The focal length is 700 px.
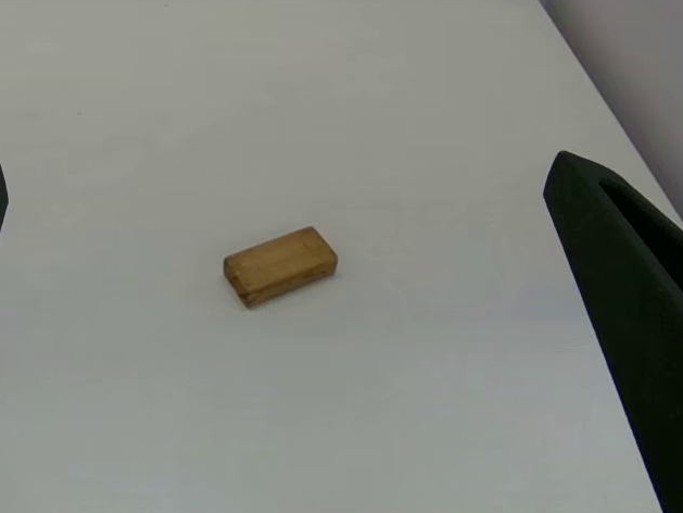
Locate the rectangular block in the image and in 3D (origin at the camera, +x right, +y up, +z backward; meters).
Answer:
[280,266], at (-0.036, -0.006, -0.402)

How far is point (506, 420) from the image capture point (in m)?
0.371

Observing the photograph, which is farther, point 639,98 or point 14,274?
point 639,98

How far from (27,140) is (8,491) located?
0.276m

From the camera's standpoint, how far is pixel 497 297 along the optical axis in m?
0.431

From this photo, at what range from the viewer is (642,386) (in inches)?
4.13

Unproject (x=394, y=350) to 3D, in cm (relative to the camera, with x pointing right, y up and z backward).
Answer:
(2.6, -5.0, -39.2)

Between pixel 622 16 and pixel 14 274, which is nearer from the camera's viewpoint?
pixel 14 274

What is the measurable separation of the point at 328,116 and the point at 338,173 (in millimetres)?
72

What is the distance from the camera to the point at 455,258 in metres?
0.449

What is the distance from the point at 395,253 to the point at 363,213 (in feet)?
0.130

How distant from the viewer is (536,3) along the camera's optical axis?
73.0 cm

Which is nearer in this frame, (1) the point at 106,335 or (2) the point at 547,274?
(1) the point at 106,335

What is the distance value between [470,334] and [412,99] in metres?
0.239

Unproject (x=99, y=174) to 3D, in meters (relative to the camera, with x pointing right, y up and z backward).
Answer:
(-0.168, 0.057, -0.466)

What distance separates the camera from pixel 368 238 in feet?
1.484

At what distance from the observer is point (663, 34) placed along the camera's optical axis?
0.561 metres

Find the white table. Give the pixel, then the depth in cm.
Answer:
[163, 84], 55.7 cm

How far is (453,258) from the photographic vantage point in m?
0.449
